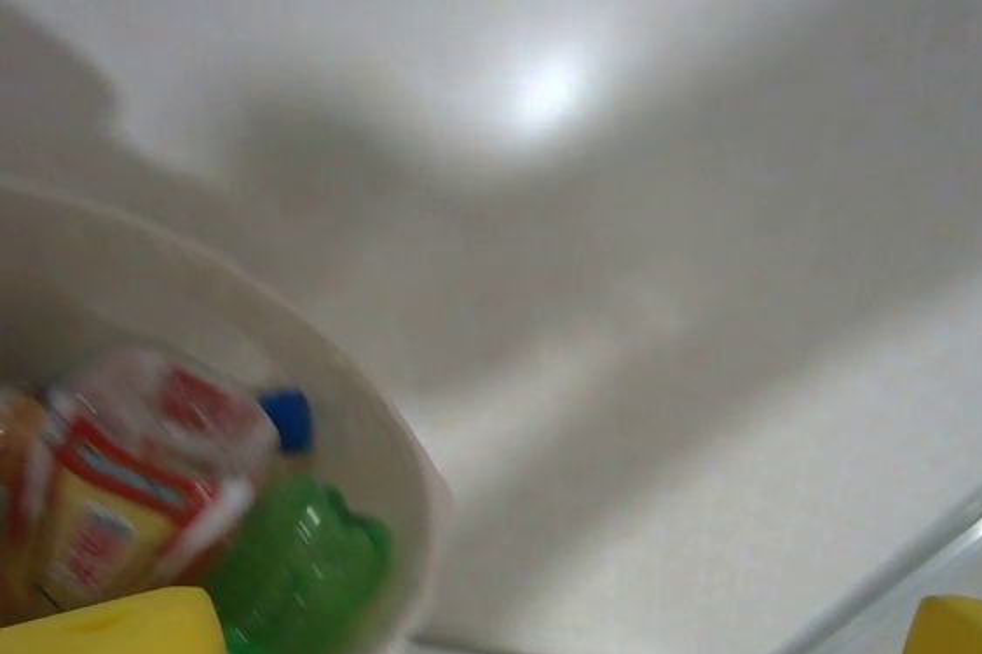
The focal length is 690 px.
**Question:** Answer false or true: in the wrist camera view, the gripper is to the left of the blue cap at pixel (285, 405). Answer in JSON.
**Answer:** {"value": "false"}

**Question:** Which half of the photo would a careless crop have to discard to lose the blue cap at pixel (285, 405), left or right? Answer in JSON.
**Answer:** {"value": "left"}

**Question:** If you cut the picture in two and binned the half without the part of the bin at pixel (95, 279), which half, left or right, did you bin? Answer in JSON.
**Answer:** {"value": "right"}

